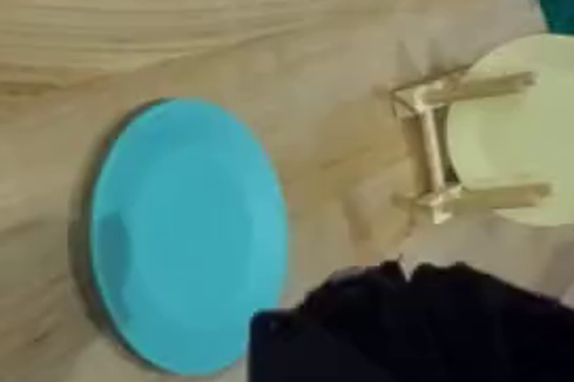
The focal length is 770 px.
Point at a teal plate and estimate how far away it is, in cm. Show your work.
Location: (186, 235)
Endpoints: (179, 98), (179, 374)
Size in the image = 374 - 98 = 276 px
Actual size ≈ 11.3 cm
Distance from the camera = focal length · actual size / size in the image = 770 · 11.3 / 276 = 31.5 cm
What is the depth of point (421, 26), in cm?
49.0
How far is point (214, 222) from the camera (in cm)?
33.3
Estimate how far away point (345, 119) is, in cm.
42.1
